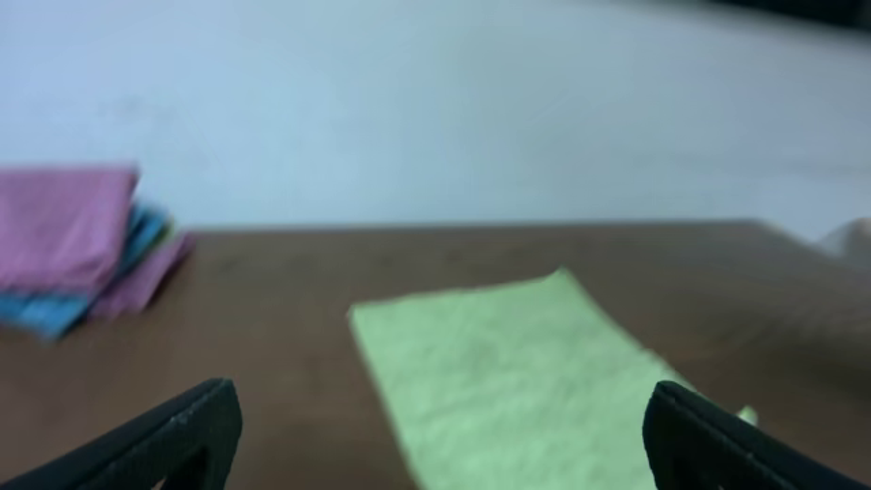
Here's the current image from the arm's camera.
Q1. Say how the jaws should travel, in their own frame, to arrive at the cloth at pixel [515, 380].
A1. right by 2.9 inches; down by 9.3 inches; forward by 10.2 inches

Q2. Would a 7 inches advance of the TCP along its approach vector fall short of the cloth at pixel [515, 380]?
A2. yep

